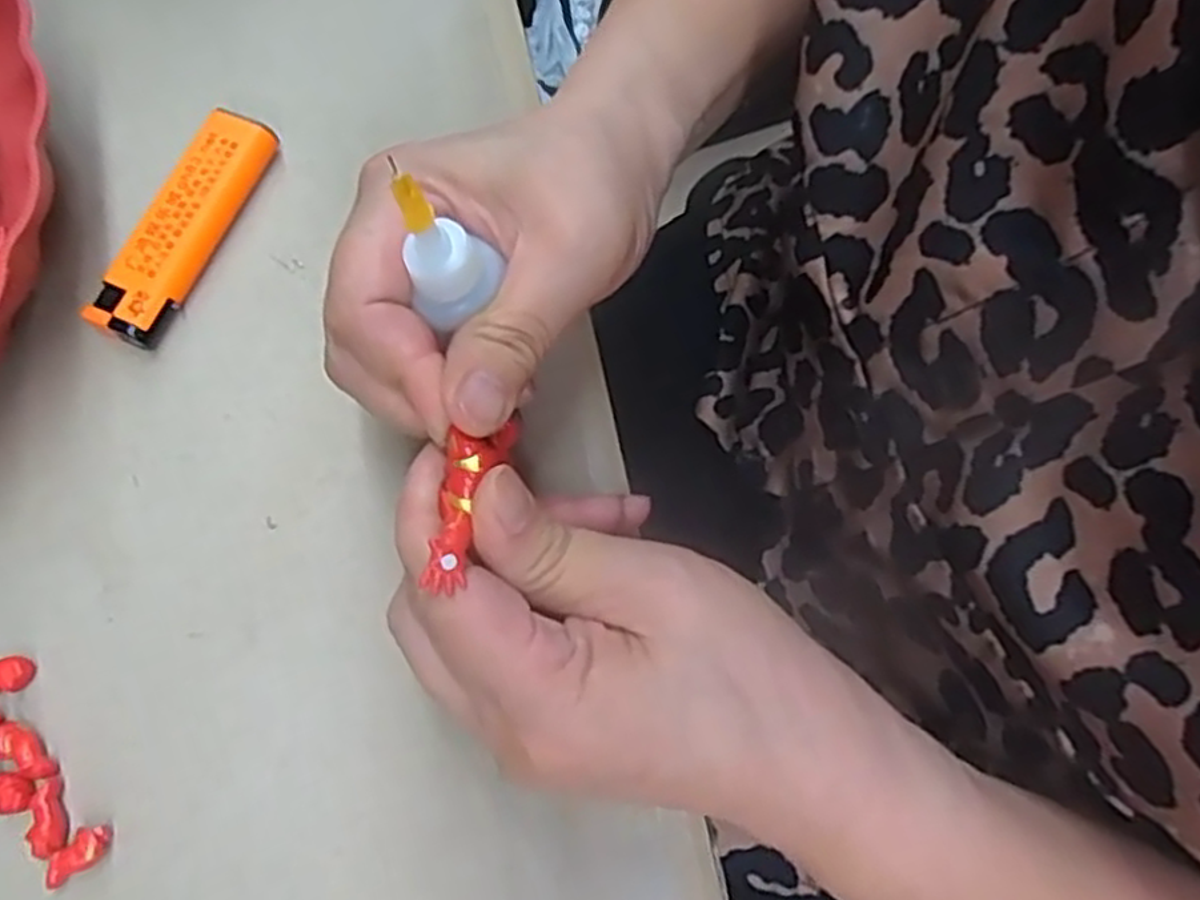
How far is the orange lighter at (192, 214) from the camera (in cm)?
28.3
